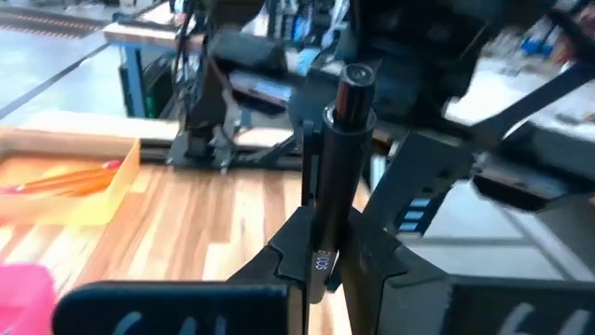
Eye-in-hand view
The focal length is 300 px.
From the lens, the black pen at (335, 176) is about 8 cm away.
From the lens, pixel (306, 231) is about 8 cm away.
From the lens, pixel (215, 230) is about 52 cm away.
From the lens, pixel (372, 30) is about 15 cm away.
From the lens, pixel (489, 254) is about 184 cm away.
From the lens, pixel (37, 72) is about 301 cm away.
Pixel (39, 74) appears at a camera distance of 298 cm.
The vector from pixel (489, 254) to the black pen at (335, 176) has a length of 219 cm.
